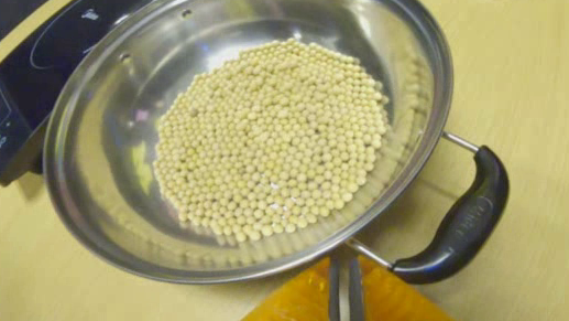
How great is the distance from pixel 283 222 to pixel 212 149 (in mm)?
80

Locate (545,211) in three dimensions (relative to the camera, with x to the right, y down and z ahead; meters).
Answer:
(0.162, 0.042, 0.177)

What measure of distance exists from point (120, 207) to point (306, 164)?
12.5 centimetres

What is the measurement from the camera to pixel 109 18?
14.11 inches

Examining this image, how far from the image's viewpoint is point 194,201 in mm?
223

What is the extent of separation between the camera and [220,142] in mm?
243

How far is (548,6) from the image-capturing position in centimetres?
27.7

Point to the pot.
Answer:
(248, 118)

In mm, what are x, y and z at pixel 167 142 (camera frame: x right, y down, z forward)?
(-87, -13, 252)

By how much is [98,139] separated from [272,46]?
0.158 meters

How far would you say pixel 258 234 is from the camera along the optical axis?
0.656ft

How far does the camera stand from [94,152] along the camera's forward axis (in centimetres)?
22.9

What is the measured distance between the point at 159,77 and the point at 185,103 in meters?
0.037

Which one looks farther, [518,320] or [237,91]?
[237,91]

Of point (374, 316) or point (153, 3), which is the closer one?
point (374, 316)

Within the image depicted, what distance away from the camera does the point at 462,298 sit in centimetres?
16.7

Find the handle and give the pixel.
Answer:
(457, 226)

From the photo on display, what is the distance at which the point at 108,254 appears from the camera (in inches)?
6.18

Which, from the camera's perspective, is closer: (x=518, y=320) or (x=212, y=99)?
(x=518, y=320)
